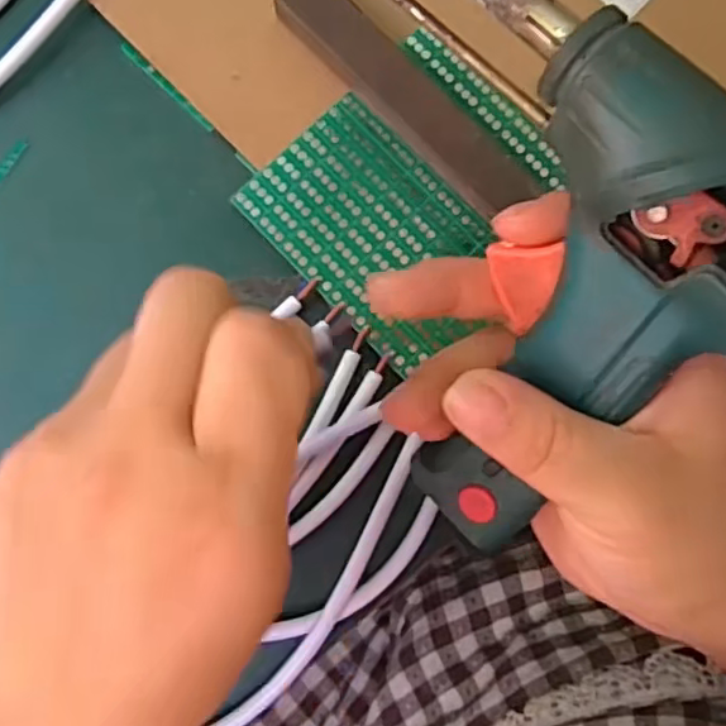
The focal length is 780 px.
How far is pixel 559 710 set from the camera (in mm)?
328

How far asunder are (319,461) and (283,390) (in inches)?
4.80

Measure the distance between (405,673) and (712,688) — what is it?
0.430 feet

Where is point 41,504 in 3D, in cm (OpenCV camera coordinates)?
(-7.1, 3.1, 17.2)

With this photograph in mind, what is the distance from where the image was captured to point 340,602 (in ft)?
0.900

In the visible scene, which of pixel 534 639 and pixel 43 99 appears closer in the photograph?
pixel 43 99

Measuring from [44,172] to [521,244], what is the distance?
195mm

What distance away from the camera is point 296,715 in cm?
39.9

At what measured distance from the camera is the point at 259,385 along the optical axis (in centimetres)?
16.5

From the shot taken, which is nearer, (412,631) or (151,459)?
(151,459)

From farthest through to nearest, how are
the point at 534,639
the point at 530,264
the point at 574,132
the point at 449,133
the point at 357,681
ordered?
1. the point at 357,681
2. the point at 534,639
3. the point at 449,133
4. the point at 530,264
5. the point at 574,132

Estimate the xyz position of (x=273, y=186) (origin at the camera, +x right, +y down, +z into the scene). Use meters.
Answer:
(-0.034, -0.067, 0.292)

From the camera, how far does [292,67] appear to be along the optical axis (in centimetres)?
29.6

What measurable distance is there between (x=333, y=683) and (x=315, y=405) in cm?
18.8

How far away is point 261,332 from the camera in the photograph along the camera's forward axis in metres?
0.168

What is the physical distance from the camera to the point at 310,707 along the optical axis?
400mm

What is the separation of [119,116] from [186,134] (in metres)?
0.027

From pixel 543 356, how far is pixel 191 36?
7.53 inches

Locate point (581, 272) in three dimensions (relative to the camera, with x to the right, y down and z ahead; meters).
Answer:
(0.057, -0.024, 0.200)

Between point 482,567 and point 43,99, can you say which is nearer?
point 43,99

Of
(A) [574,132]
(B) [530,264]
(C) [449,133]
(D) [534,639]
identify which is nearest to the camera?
(A) [574,132]

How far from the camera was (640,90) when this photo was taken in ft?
0.570

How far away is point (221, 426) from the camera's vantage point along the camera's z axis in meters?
0.164
